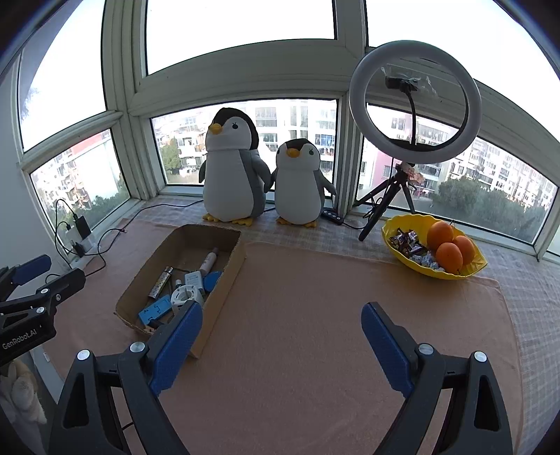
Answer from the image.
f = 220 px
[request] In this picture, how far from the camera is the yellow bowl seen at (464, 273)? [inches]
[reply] roughly 14.5 inches
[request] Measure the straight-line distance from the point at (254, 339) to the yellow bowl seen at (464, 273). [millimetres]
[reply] roughly 482 millimetres
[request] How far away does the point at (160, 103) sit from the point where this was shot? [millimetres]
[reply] roughly 482 millimetres
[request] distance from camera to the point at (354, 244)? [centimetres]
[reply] roughly 50.0 centimetres
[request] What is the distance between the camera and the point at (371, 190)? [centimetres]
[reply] roughly 56.3 centimetres
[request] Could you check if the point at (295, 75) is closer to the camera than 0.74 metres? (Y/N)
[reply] Y
